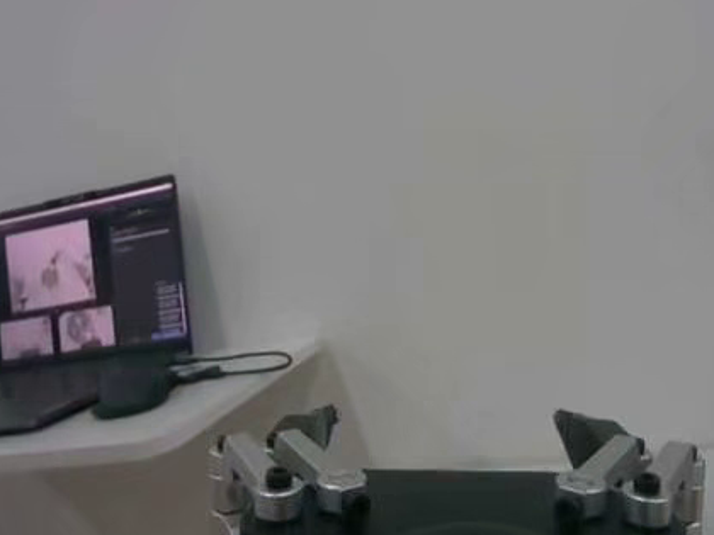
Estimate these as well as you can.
1. How far is the laptop at (84, 299) to the surface at (221, 41)? In inches, please. Leave out the unit.
16.6
2. Tell me the distance from the viewpoint to the laptop at (84, 299). In inches, please. Leave out the unit.
34.0
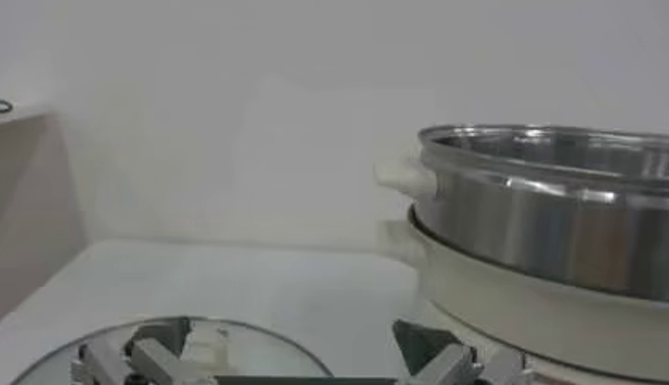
3. How far is the surface at (424, 213) to the surface at (15, 0)? In inches, please. Leave out the unit.
26.2
4. Tell me the distance from the viewpoint to the surface at (15, 0). In inches, please. Leave out the unit.
27.8
